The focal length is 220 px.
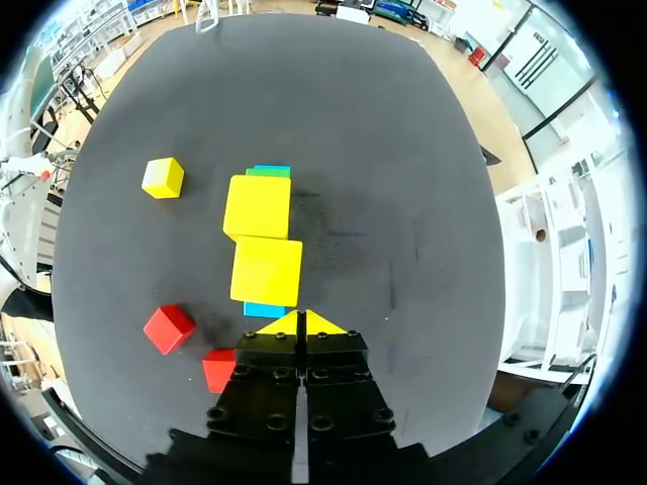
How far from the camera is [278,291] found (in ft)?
0.296

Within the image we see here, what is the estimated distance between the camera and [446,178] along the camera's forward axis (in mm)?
221

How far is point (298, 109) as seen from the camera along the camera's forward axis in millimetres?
217

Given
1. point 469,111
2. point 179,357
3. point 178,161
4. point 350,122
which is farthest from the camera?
point 469,111

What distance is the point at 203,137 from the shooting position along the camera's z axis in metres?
0.196

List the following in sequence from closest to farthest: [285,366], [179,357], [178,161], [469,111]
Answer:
[285,366], [179,357], [178,161], [469,111]

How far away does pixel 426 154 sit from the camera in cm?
22.5

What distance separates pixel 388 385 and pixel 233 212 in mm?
206

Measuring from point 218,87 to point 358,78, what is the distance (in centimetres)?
19.8

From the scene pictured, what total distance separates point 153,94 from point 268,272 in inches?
13.47

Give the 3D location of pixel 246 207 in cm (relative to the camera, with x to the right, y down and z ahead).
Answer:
(-3.0, -1.3, 9.6)

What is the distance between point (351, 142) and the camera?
21.3 cm

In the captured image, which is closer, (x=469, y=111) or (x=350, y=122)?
(x=350, y=122)

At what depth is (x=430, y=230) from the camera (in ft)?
0.659

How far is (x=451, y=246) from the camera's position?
0.200m

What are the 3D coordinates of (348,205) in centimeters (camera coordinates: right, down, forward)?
(3.5, -2.8, 19.6)

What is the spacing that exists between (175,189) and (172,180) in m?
0.010

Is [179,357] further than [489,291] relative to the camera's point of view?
No

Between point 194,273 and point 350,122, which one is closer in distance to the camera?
point 194,273

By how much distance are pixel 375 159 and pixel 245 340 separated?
0.207m

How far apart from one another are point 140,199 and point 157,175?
0.051 m

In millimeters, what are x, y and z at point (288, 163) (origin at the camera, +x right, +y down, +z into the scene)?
(-21, -71, 199)

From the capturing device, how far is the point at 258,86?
22.1 cm
